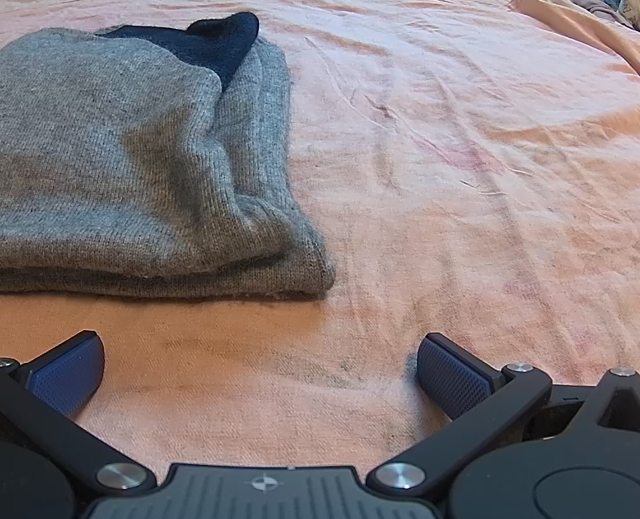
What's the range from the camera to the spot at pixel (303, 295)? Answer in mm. 164 mm.
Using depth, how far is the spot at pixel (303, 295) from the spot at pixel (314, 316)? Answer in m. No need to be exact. 0.01 m.
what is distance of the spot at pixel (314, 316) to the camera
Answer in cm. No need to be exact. 16 cm.
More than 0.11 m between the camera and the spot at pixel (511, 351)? Yes.
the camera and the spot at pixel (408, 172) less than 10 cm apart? No.
